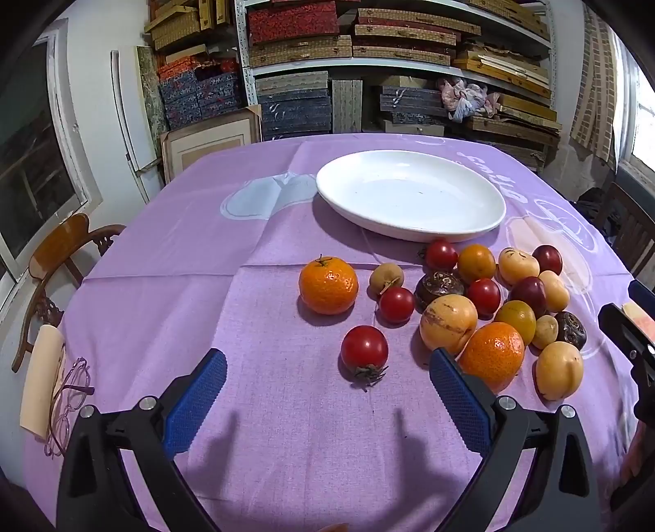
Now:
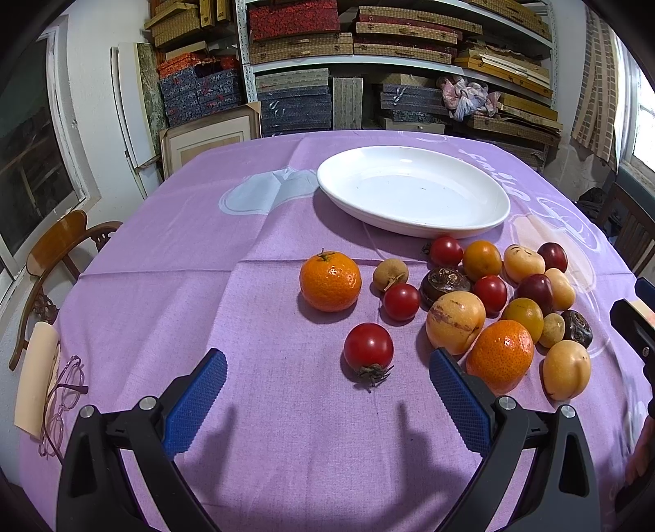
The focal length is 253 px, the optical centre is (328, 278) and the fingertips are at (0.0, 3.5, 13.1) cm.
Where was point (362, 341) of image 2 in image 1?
[358, 343]
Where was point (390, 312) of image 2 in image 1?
[386, 315]
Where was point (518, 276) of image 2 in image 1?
[512, 279]
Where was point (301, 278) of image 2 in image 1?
[300, 282]
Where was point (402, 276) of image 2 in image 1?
[398, 280]
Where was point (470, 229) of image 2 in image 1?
[465, 233]
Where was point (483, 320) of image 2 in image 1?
[475, 322]
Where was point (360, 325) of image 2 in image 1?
[356, 328]
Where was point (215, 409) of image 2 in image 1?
[217, 408]
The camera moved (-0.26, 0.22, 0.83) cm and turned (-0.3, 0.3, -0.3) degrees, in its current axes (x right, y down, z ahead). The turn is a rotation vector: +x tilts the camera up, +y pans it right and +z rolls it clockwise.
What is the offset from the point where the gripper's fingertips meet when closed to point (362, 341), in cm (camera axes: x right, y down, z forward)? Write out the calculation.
Match in image 1: (358, 343)
Lens distortion: small
With the camera's turn undone = (358, 343) rotated by (0.3, -0.3, 0.3) degrees = (356, 342)
Parallax in x = 356 - 362 = -6 px, too small to triangulate
Depth ≈ 14.5 cm
Right of the camera = (x - centre x) * depth / focal length = (362 - 328) * 14.5 / 253 = 1.9 cm
Down from the camera = (y - centre y) * depth / focal length = (341 - 278) * 14.5 / 253 = 3.6 cm
Offset = (right, down, depth) - fingertips = (1.9, 3.6, 14.5) - (0.0, 3.5, 13.1) = (1.9, 0.1, 1.4) cm
Between the fingers? maybe
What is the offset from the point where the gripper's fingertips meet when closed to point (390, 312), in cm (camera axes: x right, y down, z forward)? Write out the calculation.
Match in image 1: (386, 315)
Lens distortion: small
With the camera's turn undone = (386, 315) rotated by (0.3, -0.3, 0.3) degrees = (384, 314)
Parallax in x = 384 - 390 = -6 px, too small to triangulate
Depth ≈ 17.6 cm
Right of the camera = (x - centre x) * depth / focal length = (390 - 328) * 17.6 / 253 = 4.3 cm
Down from the camera = (y - centre y) * depth / focal length = (312 - 278) * 17.6 / 253 = 2.4 cm
Offset = (right, down, depth) - fingertips = (4.3, 2.4, 17.6) - (0.0, 3.5, 13.1) = (4.3, -1.1, 4.5) cm
Between the fingers? no
